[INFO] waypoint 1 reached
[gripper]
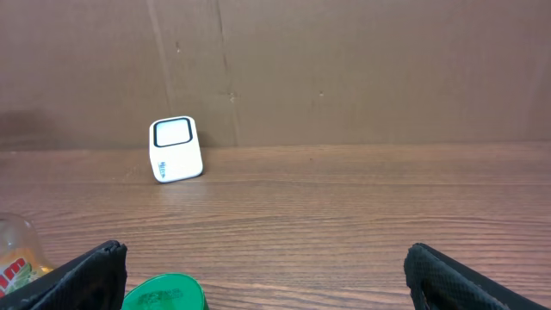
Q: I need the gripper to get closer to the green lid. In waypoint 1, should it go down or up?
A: down
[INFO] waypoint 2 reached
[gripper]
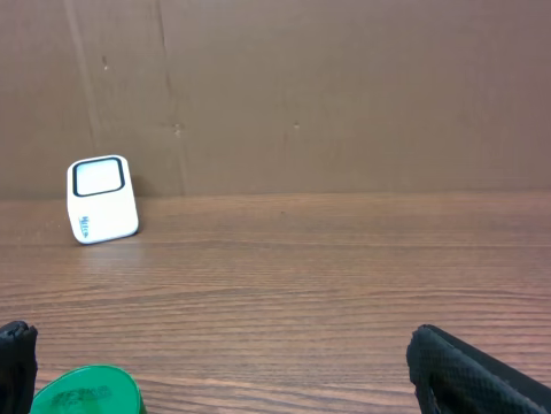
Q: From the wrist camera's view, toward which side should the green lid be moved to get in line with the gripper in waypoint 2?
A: right
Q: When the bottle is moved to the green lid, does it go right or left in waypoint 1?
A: right
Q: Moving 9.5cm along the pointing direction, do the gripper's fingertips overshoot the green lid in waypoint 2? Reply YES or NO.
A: YES
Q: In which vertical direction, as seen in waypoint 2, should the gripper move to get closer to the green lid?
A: down
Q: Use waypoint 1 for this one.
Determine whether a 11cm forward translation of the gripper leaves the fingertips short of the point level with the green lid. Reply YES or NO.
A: NO
